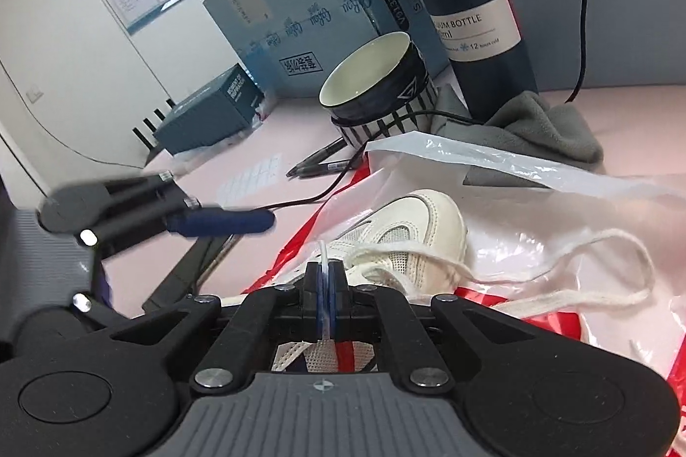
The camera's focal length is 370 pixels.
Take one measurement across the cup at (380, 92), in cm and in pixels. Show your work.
Physical size ≈ 10.3 cm
Edges: (330, 114), (428, 73)
Size in pixels = √((428 − 330)² + (114 − 73)²) = 106 px
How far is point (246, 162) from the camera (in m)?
0.579
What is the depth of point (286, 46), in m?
0.599
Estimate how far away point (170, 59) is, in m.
1.944
